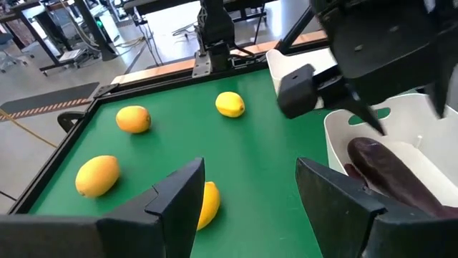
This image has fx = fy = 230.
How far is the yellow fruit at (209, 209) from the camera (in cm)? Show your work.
Real span ≈ 5.5 cm
Opposite edges: (207, 225), (214, 183)
Span in the image = √((214 − 207)² + (225 − 183)²) = 43 px
Depth = focal length × real span ÷ span in the image = 230 × 5.5 ÷ 43 = 29.4 cm
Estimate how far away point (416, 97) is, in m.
0.29
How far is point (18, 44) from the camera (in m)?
4.42
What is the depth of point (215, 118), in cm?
48.9
